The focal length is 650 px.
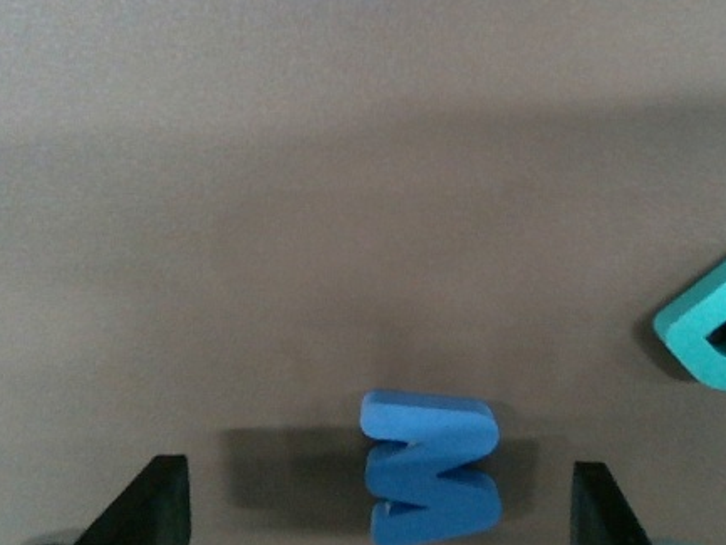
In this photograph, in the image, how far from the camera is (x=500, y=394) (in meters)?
0.154

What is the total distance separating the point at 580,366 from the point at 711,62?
0.236 feet

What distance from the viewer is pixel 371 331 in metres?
0.149

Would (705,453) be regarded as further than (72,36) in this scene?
Yes

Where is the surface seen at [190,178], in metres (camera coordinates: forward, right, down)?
(0.139, -0.036, -0.020)

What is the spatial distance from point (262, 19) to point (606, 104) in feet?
0.231

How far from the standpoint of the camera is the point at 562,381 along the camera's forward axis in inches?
5.96

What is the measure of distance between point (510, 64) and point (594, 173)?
0.096 ft

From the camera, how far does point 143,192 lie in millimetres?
141

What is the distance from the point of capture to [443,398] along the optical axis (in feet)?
0.505

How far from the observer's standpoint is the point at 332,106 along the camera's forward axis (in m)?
0.131

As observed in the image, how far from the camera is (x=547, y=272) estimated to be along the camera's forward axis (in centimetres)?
14.2

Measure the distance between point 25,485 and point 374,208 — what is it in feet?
0.371

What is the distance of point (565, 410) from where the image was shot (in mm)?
154

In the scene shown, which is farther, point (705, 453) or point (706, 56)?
point (705, 453)

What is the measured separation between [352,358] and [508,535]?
0.214ft

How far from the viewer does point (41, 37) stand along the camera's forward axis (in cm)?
13.0

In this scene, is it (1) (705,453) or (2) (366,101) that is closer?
(2) (366,101)

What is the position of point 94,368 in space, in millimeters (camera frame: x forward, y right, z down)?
(157, -62, 22)

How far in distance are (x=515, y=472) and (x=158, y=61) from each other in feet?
0.408

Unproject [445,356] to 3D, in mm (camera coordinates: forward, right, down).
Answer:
(151, 19, 19)
